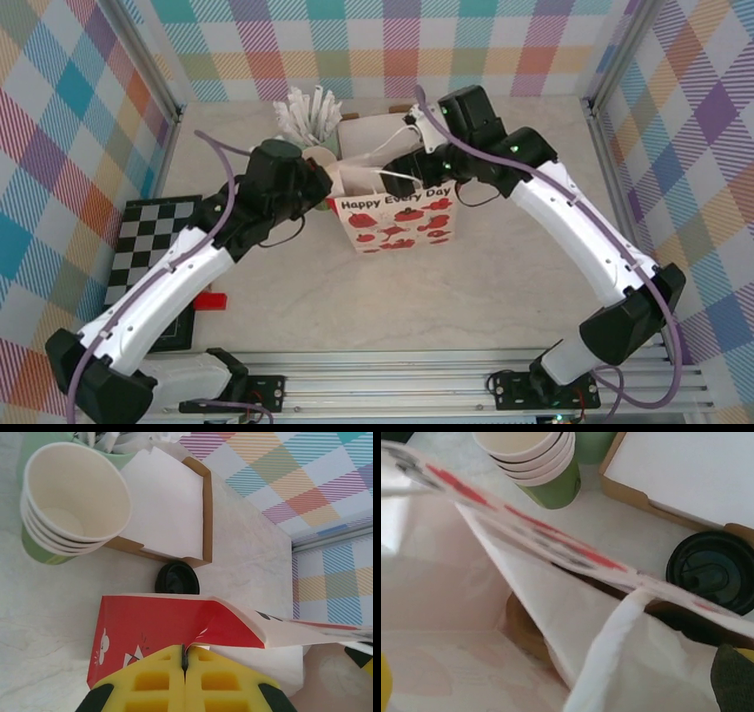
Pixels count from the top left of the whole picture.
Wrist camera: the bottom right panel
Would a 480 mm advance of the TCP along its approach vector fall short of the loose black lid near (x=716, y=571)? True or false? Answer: False
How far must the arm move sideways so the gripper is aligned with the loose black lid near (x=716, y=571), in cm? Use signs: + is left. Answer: -17.0
